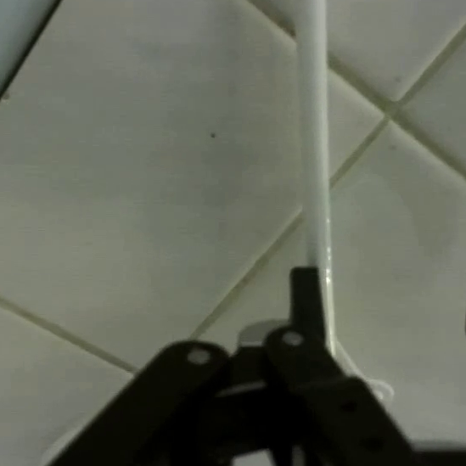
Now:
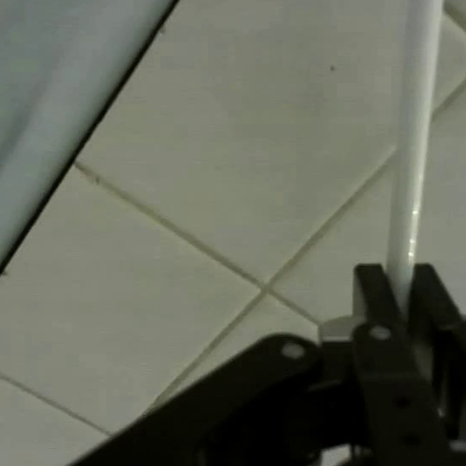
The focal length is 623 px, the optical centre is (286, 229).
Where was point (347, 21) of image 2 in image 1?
[227, 82]
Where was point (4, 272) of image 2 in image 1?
out of view
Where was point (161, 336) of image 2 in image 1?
[33, 444]
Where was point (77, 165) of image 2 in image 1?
out of view
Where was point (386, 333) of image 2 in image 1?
on the gripper
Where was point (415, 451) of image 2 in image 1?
on the gripper
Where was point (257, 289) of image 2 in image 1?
hidden
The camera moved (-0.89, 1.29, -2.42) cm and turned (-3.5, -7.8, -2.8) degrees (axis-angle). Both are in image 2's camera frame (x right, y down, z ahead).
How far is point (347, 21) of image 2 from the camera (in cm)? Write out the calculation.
In image 1: (227, 82)
Lens distortion: small
Corrected for the turn = (227, 82) rotated by (3.5, 7.8, 2.8) degrees = (320, 41)
Disparity in x = 320 - 347 = -27 px
Pixels from centre = 320 - 286 = 34 px
Depth = (focal length * move right - pixels from centre * move ahead) / disparity = (623 * (-0.89) - 34 * (-2.42)) / (-27) = (-554.47 - (-82.28)) / (-27) = -472.19 / (-27) = 17.5 cm
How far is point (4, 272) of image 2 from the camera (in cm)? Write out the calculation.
In image 1: out of view, so can't triangulate
Estimated depth ≈ 23.6 cm
